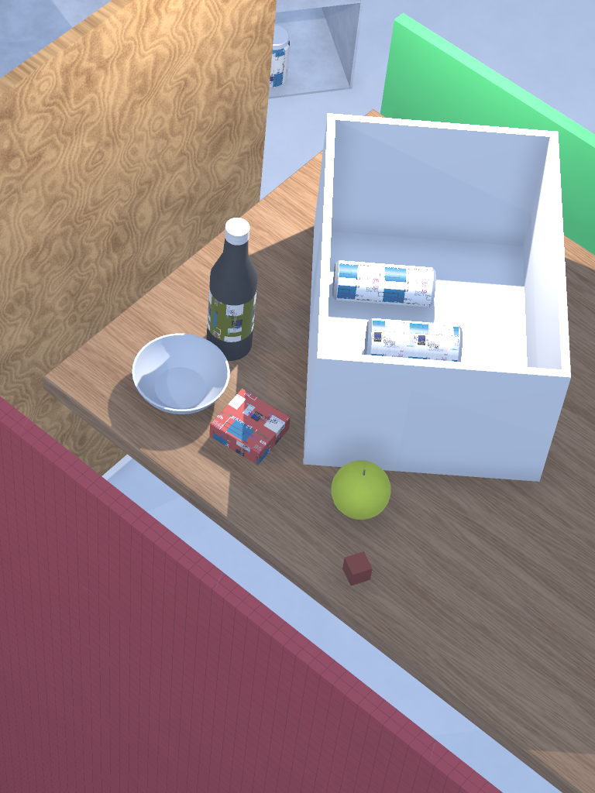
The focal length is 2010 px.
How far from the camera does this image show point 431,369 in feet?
7.750

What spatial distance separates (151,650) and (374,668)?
128.5 cm

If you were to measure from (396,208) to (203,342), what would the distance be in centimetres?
34.0

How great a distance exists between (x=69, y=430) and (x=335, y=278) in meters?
0.731

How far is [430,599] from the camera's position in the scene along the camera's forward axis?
2426 millimetres

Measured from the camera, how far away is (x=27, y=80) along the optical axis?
253.2 cm

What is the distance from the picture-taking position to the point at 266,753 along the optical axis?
1.954 metres

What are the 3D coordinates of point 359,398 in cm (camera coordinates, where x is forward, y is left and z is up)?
(241.3, -7.5, -0.2)

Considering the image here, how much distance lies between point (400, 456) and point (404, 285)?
26.4 centimetres

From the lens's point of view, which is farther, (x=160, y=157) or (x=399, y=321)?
(x=160, y=157)

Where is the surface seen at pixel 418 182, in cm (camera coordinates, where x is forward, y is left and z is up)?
(267.4, -16.1, 28.5)

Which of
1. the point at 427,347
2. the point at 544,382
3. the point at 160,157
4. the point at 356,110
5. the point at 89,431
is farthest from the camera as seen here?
the point at 356,110

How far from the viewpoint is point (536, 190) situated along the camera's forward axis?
267.7 centimetres

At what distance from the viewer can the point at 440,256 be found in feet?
9.012

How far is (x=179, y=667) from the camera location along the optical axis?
1971 mm

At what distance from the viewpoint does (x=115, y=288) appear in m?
3.055

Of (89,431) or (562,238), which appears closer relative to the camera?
(562,238)
